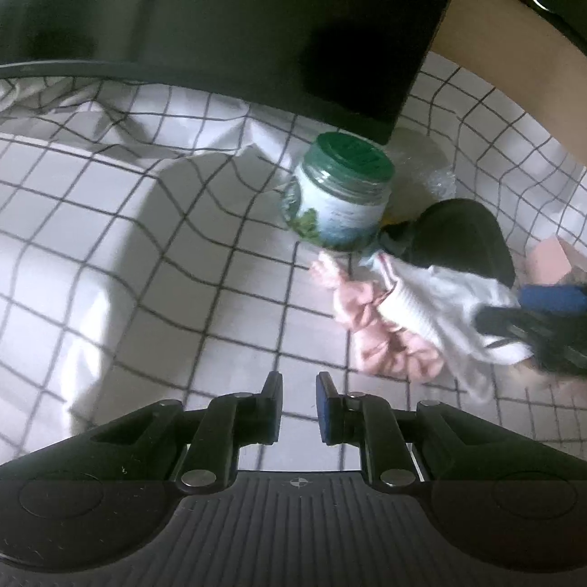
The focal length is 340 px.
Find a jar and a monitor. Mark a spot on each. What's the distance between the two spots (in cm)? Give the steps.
Jar: at (339, 193), depth ≈ 22.8 cm
Monitor: at (251, 59), depth ≈ 21.0 cm
Gap across the image ≈ 12.8 cm
Depth gap = 22.8 - 21.0 = 1.8 cm
Distance = sqrt(gap across the image^2 + depth gap^2) = sqrt(12.8^2 + 1.8^2) = 12.9 cm
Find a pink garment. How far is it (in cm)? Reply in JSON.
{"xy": [380, 340], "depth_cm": 22.5}
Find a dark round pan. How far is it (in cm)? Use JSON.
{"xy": [463, 239], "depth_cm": 28.3}
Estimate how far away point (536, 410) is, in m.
0.239
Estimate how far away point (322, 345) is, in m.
0.224
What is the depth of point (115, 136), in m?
0.262
